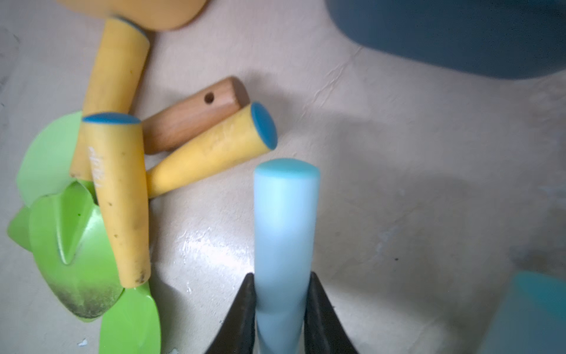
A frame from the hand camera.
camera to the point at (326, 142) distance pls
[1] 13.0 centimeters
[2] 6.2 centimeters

1

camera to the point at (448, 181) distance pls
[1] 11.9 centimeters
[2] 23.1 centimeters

1

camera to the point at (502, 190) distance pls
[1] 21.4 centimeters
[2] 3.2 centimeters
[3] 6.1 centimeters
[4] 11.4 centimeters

4

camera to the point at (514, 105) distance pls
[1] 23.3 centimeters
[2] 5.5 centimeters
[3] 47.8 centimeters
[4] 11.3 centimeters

4

